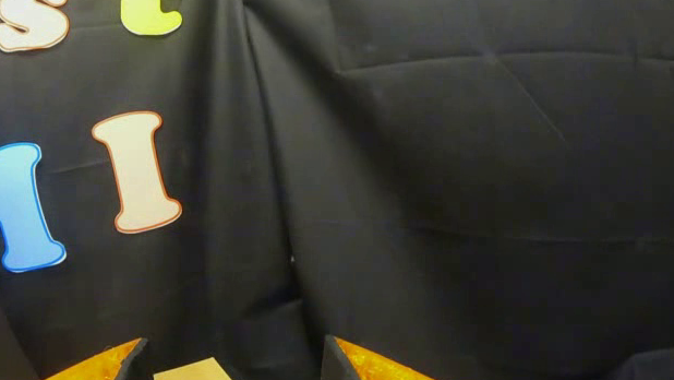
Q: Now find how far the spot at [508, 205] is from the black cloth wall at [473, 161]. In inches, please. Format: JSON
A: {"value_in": 4.3}
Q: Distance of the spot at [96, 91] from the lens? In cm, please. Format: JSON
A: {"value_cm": 61.1}
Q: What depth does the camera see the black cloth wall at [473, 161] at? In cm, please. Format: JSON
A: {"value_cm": 59.2}
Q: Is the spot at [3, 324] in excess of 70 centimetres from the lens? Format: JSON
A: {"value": false}
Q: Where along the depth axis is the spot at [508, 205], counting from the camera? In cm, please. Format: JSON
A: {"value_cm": 57.0}
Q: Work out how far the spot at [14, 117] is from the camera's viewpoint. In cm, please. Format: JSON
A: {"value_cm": 46.1}
